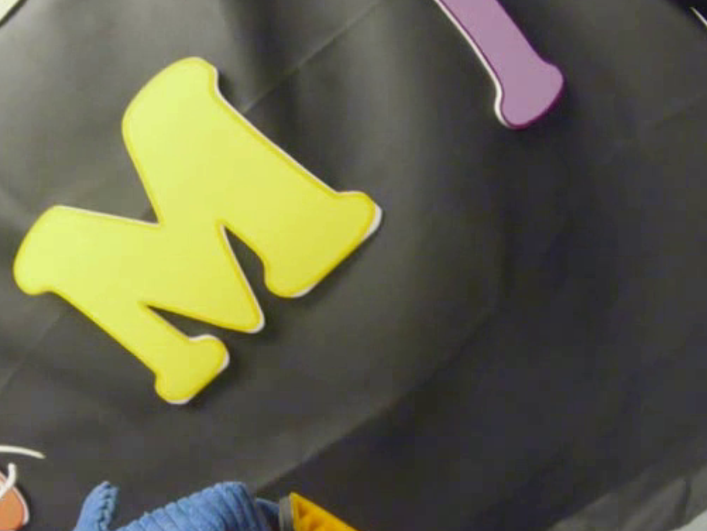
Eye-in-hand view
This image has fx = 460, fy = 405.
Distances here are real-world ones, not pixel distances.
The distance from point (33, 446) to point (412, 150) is 639 millimetres.
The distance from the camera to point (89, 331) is 426 millimetres.
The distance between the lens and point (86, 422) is 456 millimetres.
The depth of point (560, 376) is 574 millimetres.
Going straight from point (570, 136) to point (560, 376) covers 356 millimetres.
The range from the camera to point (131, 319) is 424 millimetres.
